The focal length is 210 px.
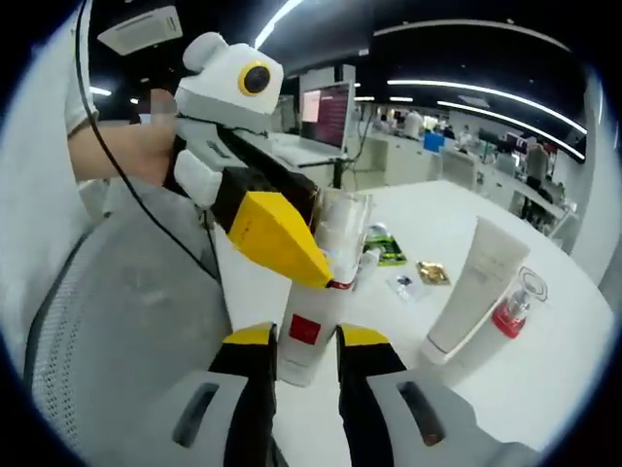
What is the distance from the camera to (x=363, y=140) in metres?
3.097

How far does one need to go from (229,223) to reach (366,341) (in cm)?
8.4

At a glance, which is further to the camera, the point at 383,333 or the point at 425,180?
the point at 425,180

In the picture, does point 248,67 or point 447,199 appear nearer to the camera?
point 248,67

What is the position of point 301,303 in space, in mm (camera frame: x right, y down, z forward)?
(-3, 33, 95)

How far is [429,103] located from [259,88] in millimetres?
5424

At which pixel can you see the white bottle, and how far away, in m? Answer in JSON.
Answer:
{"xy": [310, 335], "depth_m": 0.096}

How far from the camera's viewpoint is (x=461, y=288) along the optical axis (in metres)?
0.157

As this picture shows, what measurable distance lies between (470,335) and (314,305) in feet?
0.605

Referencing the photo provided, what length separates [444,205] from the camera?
25.20 inches

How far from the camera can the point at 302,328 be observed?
0.096 meters

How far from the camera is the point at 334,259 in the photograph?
0.295 ft

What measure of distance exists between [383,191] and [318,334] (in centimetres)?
72.6

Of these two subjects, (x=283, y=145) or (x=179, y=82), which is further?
(x=283, y=145)

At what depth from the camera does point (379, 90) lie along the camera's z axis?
3.885 metres

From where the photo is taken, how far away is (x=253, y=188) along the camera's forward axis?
0.284 feet

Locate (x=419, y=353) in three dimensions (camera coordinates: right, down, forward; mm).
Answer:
(148, 158, 210)

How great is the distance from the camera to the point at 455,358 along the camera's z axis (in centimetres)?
15.5
